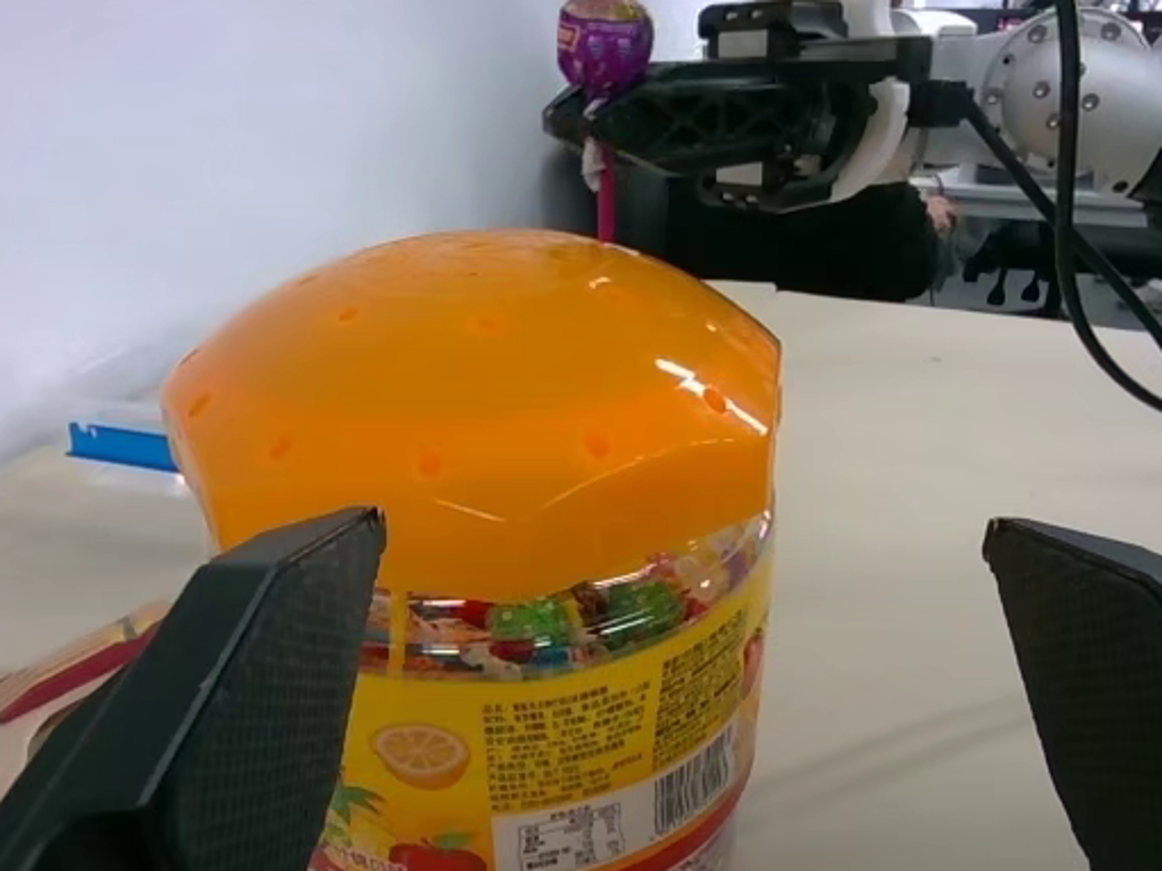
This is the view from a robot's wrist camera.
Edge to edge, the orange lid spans 11.7 centimeters.
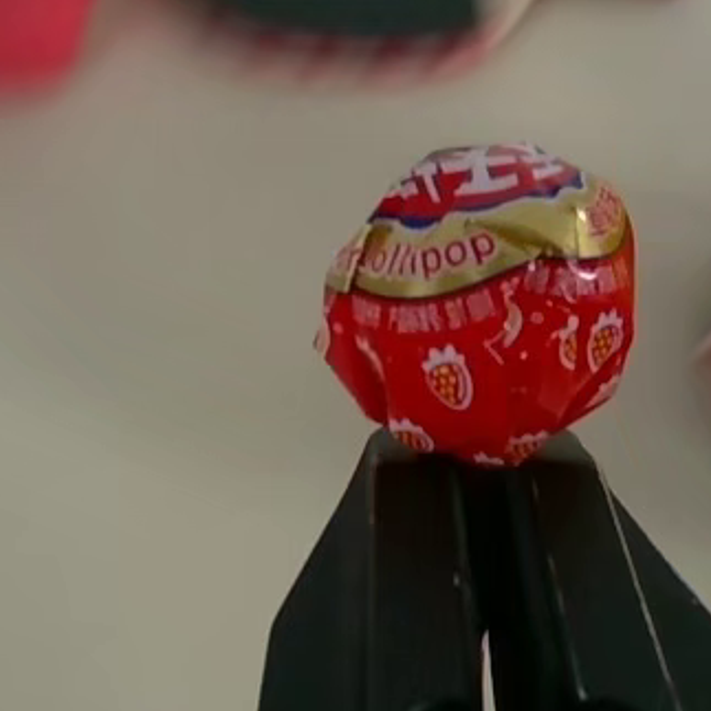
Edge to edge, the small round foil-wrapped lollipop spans 2.8 centimeters.
